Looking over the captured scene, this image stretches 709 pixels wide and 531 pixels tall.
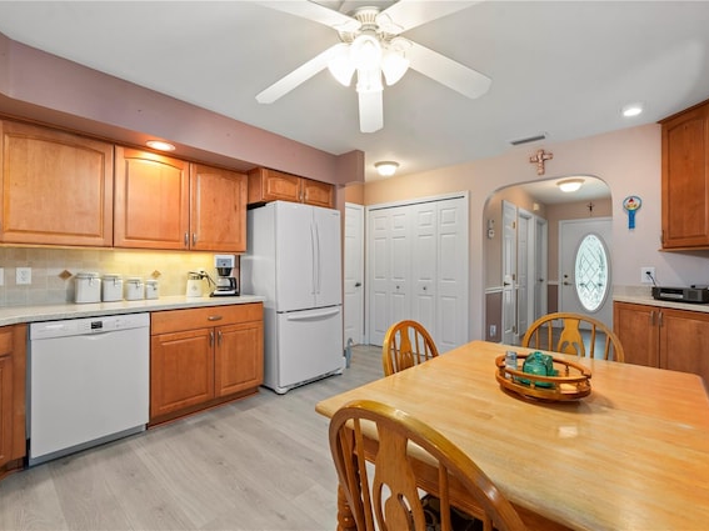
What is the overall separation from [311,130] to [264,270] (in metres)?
1.34

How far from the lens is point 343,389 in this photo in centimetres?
322

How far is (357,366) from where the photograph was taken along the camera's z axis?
3.94 m

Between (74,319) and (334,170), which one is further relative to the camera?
(334,170)

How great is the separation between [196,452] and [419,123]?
2.91m

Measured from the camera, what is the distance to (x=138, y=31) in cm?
177

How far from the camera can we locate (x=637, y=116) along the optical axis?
270 centimetres

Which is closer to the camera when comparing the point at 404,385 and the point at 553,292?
the point at 404,385

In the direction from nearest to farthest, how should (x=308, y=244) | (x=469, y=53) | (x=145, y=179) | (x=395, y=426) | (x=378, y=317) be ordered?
(x=395, y=426) < (x=469, y=53) < (x=145, y=179) < (x=308, y=244) < (x=378, y=317)

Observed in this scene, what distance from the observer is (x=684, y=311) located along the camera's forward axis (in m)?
2.43

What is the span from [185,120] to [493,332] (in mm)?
3970

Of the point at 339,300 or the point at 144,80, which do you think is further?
the point at 339,300

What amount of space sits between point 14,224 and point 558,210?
741cm

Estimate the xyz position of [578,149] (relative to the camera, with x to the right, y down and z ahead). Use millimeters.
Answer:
(2115, -1099, 3201)

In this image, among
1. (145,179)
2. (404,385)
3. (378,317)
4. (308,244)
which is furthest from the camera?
(378,317)

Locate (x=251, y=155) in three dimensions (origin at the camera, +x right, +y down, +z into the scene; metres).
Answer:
(-0.88, -0.95, 2.93)

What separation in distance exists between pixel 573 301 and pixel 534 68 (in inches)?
212

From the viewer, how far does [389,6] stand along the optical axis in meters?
1.42

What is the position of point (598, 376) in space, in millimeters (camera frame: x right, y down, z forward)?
(977, 445, 1357)

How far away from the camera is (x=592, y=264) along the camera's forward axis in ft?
20.1

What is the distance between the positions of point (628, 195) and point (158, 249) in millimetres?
3973

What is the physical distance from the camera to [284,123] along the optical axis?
285cm

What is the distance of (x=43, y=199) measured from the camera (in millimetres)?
2148
